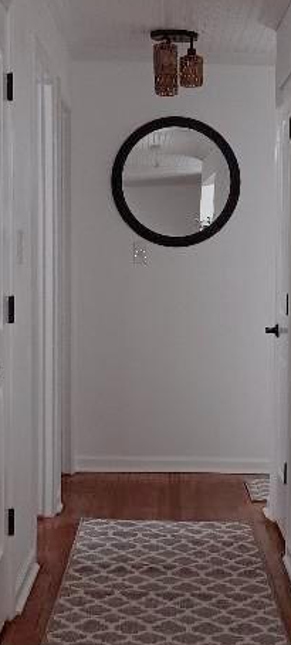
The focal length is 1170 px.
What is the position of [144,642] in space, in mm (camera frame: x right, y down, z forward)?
(-4, 984, 3592)

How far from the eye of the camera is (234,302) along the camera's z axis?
21.7 feet

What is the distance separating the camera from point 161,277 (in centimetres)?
662

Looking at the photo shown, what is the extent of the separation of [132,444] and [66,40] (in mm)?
2257

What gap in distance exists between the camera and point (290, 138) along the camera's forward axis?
16.0 feet

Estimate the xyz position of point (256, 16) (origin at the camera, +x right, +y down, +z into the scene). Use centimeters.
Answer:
(50, -138, 529)

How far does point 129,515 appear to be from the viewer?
215 inches

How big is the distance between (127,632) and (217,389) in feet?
10.0

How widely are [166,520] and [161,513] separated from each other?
164mm

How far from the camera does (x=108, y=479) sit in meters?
6.41

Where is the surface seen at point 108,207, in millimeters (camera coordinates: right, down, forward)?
(-203, -640, 6583)

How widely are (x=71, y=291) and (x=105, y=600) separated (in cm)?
277

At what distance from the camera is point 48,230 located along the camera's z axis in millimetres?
5393

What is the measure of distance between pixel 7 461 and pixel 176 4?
7.71 ft

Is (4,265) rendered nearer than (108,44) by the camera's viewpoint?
Yes

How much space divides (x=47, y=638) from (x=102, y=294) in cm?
319

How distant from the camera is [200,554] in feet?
15.4

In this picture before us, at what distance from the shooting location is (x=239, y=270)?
21.7 feet

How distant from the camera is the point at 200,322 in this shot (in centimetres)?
663

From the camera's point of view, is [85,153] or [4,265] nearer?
[4,265]
